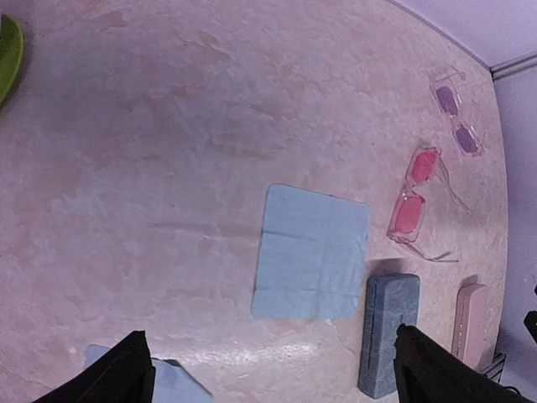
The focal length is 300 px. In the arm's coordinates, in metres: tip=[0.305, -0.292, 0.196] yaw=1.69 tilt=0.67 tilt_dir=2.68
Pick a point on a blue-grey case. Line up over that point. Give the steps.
Blue-grey case: at (392, 295)
Spot straight below the gripper: (192, 274)
Error right in the image ≈ 0.216 m
Error up in the image ≈ -0.042 m
Image right, in the arm's axes = (cos(yaw), sin(yaw)) = (cos(1.69), sin(1.69)) = (-0.119, 0.993)
Image up, in the arm's axes = (-sin(yaw), cos(yaw)) = (-0.993, -0.119)
Move = error right × image right + error up × image up = 0.216 × (-0.119, 0.993) + (-0.042) × (-0.993, -0.119) = (0.016, 0.219) m
New position = tip + move = (0.305, -0.292) + (0.016, 0.219) = (0.321, -0.073) m
Length of the move = √(0.016² + 0.219²) = 0.220 m
Lined up before moving (within 0.02 m)? 0.220 ≥ 0.02, so no
